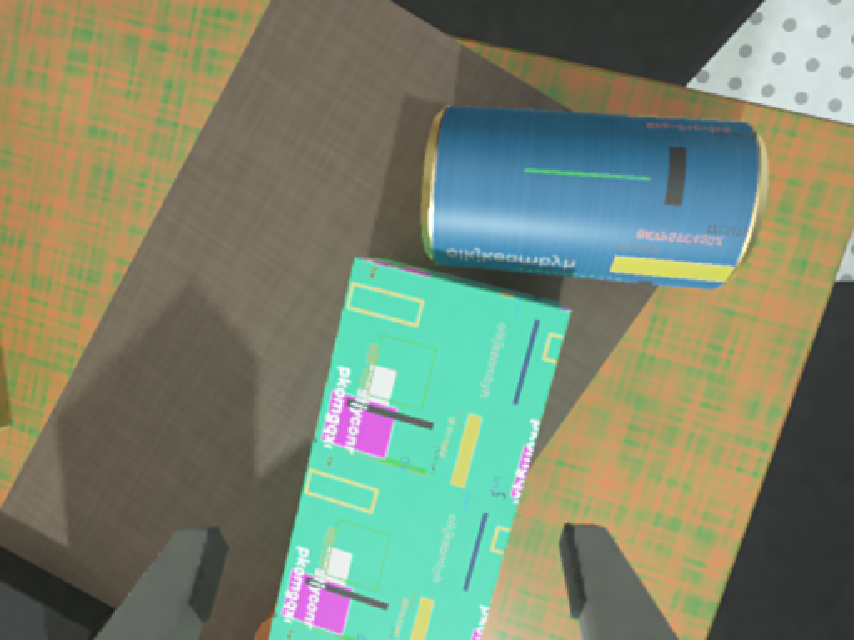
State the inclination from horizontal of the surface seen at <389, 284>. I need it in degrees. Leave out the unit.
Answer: 0
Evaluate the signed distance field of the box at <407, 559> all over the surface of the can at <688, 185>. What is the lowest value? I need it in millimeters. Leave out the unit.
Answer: 4
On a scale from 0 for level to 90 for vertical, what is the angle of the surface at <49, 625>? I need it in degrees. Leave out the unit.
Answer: 0
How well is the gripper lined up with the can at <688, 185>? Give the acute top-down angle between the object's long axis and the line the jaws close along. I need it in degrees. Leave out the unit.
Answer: 6
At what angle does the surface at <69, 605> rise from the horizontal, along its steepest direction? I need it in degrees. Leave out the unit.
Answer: 89
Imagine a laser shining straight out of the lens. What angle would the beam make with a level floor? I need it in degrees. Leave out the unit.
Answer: 80
